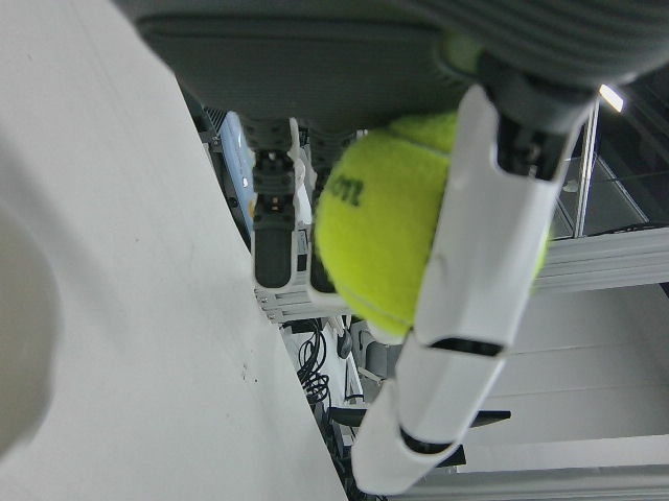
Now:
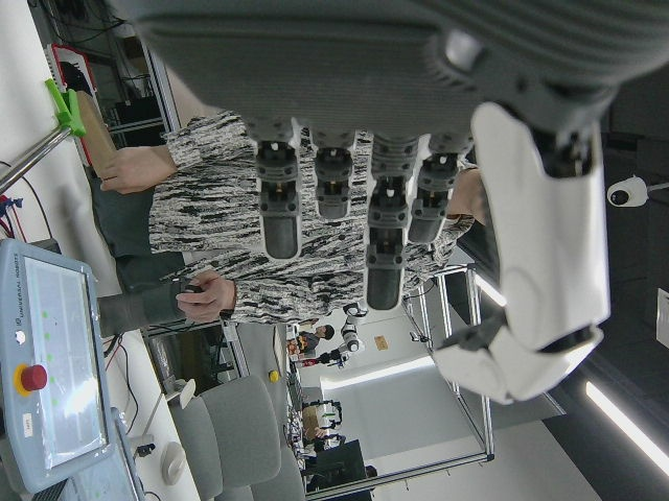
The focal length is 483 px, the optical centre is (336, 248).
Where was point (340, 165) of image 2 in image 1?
moved
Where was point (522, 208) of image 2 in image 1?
moved
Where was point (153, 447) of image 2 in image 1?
hidden
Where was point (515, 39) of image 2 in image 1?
on the gripper
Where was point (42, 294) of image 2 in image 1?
out of view
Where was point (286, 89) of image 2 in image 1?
on the gripper
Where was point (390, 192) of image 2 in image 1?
moved
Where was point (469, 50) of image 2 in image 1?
on the gripper
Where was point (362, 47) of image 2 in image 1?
on the gripper
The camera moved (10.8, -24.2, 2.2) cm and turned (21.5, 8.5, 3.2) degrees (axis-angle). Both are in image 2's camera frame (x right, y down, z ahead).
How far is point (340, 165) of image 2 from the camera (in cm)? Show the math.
In image 1: it moved, so can't triangulate
Depth ≈ 20.2 cm
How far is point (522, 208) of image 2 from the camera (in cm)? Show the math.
In image 1: it moved, so can't triangulate
Depth ≈ 8.2 cm
